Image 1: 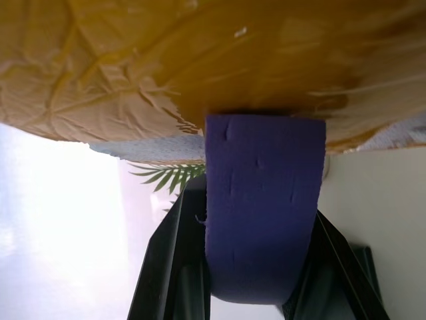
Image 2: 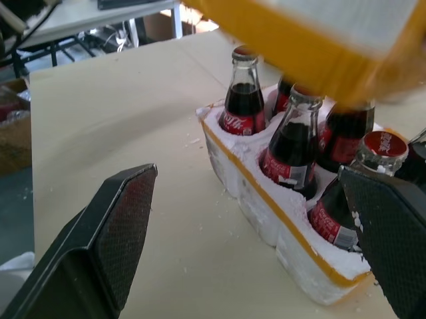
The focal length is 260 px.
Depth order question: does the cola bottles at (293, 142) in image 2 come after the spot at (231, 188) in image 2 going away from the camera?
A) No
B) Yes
A
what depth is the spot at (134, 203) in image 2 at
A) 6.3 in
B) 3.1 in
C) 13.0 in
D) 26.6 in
B
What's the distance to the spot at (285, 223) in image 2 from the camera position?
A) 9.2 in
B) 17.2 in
A
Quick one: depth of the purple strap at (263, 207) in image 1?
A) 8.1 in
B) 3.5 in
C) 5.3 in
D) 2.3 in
D
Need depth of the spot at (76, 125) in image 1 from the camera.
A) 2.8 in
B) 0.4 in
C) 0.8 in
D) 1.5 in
A
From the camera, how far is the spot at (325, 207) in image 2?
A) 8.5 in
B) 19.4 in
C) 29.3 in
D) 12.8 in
A
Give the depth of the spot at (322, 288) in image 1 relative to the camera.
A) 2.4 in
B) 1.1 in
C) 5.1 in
A
